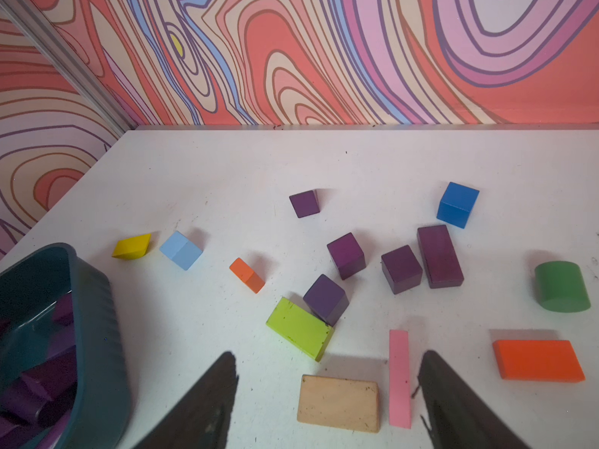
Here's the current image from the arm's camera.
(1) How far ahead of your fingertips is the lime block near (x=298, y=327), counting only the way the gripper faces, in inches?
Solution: 4.5 inches forward.
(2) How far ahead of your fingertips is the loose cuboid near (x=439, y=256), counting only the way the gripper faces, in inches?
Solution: 5.9 inches forward.
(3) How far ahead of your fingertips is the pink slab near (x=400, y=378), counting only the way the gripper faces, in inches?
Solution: 2.5 inches forward.
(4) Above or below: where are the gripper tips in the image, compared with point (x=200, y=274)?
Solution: The gripper tips appear below point (x=200, y=274) in the image.
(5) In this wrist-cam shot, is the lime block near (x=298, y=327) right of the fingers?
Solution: No.
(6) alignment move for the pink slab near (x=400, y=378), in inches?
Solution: Go 2.2 inches to the right and 3.9 inches down.
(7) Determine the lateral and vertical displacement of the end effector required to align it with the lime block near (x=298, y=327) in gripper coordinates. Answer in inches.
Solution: To center the lime block near (x=298, y=327) on the tool axis, the gripper moves 1.1 inches to the left and 4.2 inches down.
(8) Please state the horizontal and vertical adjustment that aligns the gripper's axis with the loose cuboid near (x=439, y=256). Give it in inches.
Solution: To line the gripper up with the loose cuboid near (x=439, y=256) in its own frame, it should move 4.3 inches to the right and 2.2 inches down.
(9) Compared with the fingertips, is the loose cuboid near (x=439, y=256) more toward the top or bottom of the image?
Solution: The loose cuboid near (x=439, y=256) is closer to the top edge than the fingertips.
